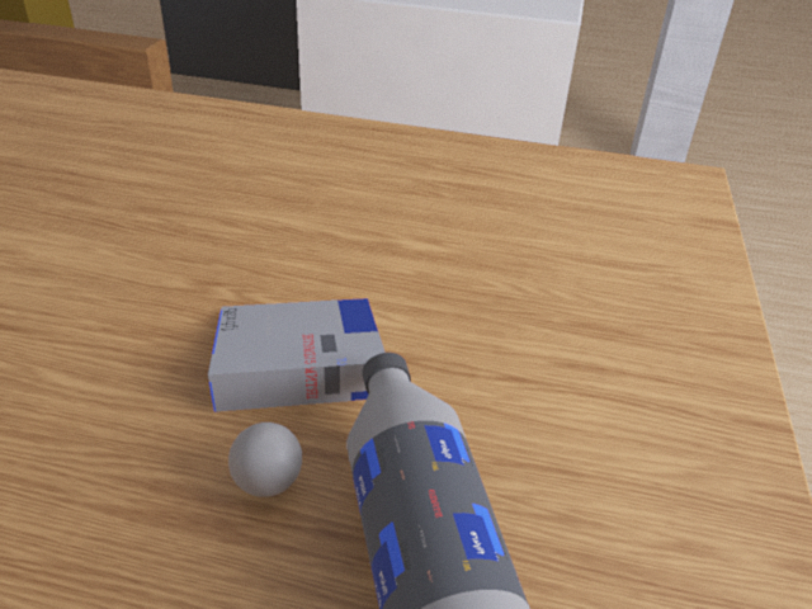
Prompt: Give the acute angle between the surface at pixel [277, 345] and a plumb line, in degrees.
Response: 74

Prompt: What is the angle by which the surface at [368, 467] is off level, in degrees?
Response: 55

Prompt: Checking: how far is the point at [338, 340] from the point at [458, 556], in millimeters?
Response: 217

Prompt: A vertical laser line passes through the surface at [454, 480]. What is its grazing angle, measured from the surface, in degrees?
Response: 70

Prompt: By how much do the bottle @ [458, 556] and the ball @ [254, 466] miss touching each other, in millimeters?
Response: 27

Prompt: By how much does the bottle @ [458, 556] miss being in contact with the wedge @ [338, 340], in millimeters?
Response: 8

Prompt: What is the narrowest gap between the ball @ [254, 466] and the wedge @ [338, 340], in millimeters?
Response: 42

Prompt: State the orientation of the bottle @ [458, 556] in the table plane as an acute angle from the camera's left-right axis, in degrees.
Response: 78

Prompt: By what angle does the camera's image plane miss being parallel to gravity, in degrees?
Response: 37

